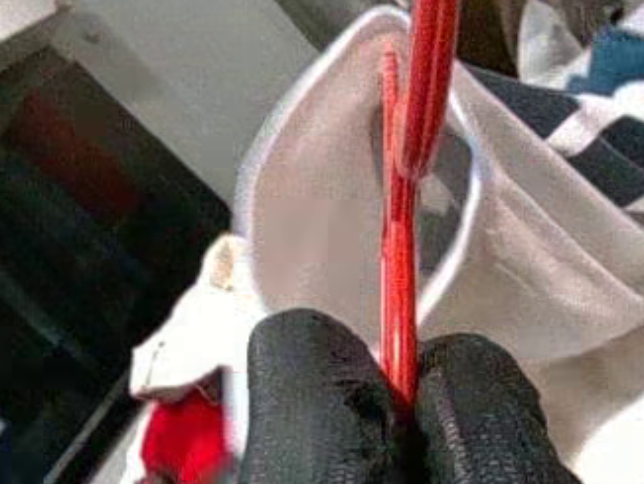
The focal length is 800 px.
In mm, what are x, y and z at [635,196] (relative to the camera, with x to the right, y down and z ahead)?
(127, -18, 323)

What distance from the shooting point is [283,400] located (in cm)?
7.2

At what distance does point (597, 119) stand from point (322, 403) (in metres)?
0.31

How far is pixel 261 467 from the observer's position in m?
0.07

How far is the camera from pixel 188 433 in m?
0.68

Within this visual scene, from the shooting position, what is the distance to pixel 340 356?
0.255ft

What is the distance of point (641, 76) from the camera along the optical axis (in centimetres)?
59.3

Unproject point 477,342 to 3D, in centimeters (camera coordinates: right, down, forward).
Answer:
(1.7, 1.1, 8.6)

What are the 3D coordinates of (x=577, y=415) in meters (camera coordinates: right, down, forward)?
(0.103, 0.070, 0.317)

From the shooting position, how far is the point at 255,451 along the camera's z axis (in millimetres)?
68

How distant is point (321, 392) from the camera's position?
2.81 inches

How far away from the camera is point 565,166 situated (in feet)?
0.96

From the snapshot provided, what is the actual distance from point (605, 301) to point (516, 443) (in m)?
0.24

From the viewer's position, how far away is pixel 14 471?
243 millimetres
